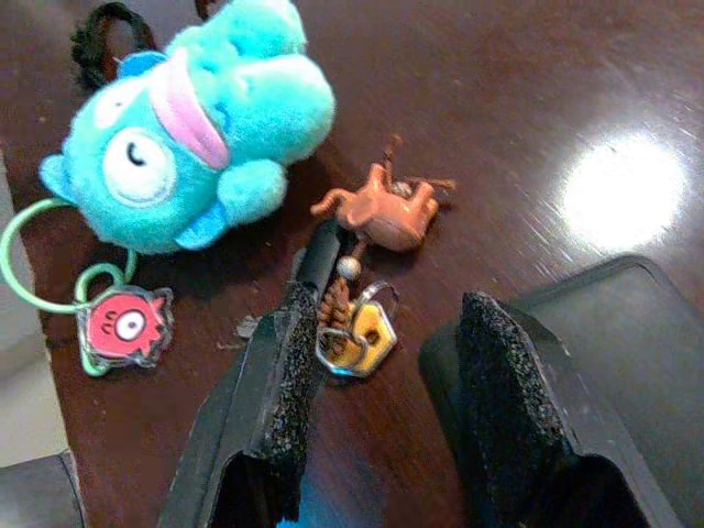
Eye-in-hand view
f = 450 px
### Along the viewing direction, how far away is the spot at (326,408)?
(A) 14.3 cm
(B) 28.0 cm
A

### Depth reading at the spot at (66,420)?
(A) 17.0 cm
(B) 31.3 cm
A

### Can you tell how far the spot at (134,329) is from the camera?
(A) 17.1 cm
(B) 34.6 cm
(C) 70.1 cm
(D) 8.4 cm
A

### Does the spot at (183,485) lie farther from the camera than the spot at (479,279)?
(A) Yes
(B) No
B

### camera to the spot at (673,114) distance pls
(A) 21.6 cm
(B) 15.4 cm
B

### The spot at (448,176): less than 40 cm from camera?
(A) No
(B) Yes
B

